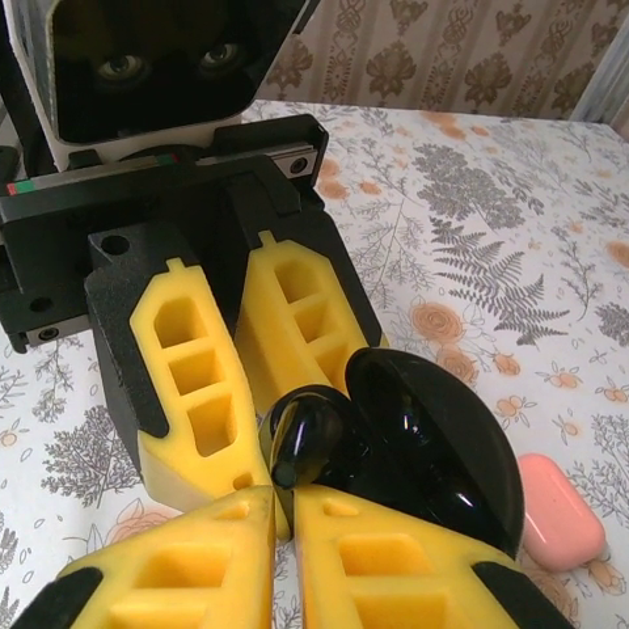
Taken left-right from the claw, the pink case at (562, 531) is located 14.7cm right.
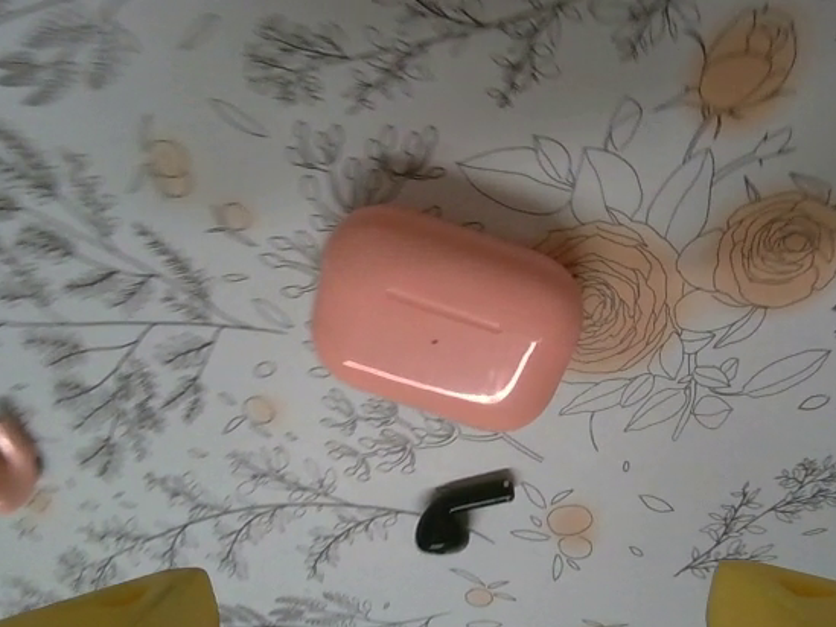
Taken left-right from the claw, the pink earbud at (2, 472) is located 14.6cm left.
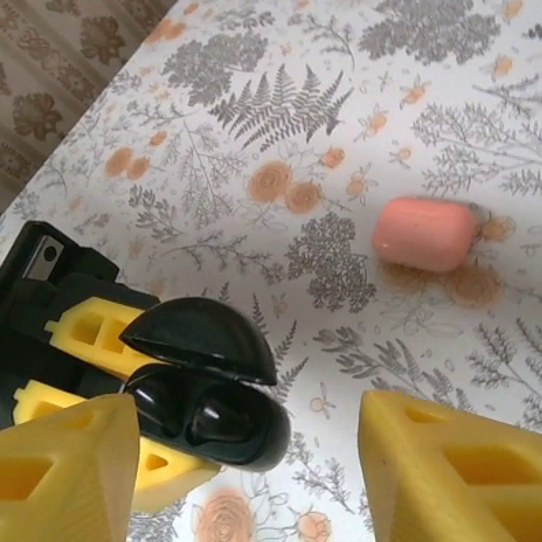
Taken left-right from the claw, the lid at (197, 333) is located 1.2cm left.
